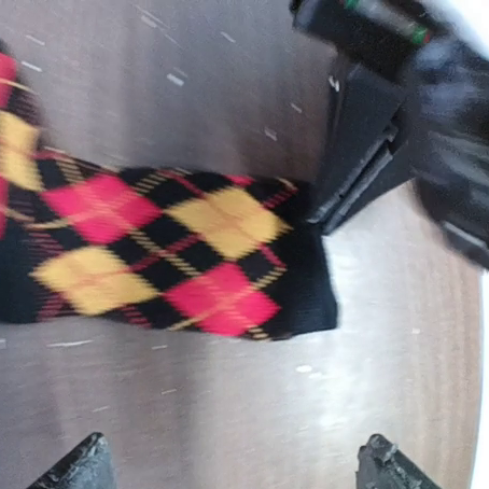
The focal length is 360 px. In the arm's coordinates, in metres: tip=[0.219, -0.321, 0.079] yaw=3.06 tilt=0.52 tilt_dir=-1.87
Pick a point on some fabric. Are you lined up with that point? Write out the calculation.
Fabric: at (154, 248)
Where the gripper would land: (215, 390)
Error right in the picture ≈ -0.030 m
Error up in the picture ≈ 0.069 m
Picture right, in the arm's axes = (cos(yaw), sin(yaw)) = (cos(3.06), sin(3.06)) = (-0.997, 0.082)
Picture up, in the arm's axes = (-sin(yaw), cos(yaw)) = (-0.082, -0.997)
Move = error right × picture right + error up × picture up = -0.030 × (-0.997, 0.082) + 0.069 × (-0.082, -0.997) = (0.024, -0.071) m
New position = tip + move = (0.219, -0.321) + (0.024, -0.071) = (0.243, -0.392) m
Length of the move = √(0.024² + (-0.071)²) = 0.075 m
Lined up (within 0.02 m)? 0.075 ≥ 0.02, so no
